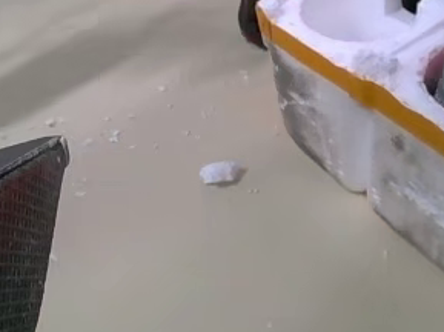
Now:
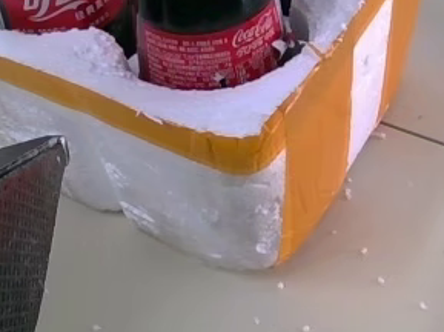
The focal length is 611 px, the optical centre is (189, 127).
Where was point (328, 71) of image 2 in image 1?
out of view
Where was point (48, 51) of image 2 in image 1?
out of view
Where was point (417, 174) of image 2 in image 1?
out of view
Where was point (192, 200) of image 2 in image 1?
out of view
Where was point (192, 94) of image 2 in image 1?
out of view
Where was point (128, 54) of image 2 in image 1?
out of view
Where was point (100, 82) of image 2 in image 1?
out of view
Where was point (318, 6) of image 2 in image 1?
out of view
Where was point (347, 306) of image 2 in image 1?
out of view
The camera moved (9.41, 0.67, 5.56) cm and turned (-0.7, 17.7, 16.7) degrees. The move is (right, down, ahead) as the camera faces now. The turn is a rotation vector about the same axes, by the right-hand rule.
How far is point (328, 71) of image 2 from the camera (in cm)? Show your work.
Same point in image 1: out of view, so can't triangulate
Depth ≈ 19.3 cm
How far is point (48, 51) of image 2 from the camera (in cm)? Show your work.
Same point in image 1: out of view, so can't triangulate
Depth ≈ 21.0 cm
